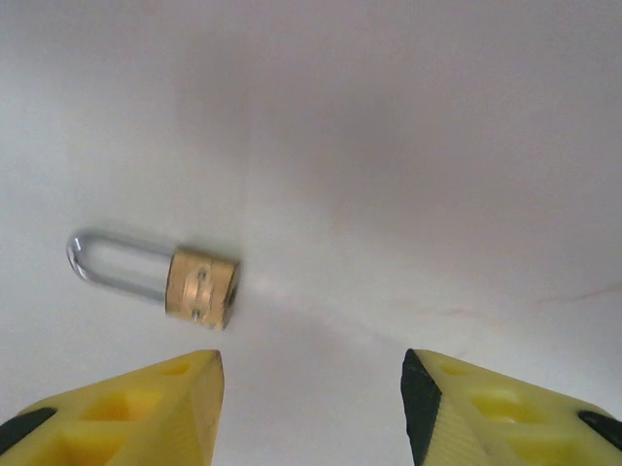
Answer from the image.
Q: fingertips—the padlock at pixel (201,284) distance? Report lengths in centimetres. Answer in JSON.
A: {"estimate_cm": 7.3}
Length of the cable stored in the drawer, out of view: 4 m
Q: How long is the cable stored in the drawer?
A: The cable in the drawer is 4 m long.
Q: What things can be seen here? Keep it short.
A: A padlock, two gripper fingers, a pale surface
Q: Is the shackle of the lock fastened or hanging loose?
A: The shackle looks fastened into the lock's body.
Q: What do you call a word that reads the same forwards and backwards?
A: It is called a palindrome.
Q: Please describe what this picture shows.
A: A small brass padlock with a long shackle lies on a pale surface, with two yellow and black gripper fingers at the bottom edge.
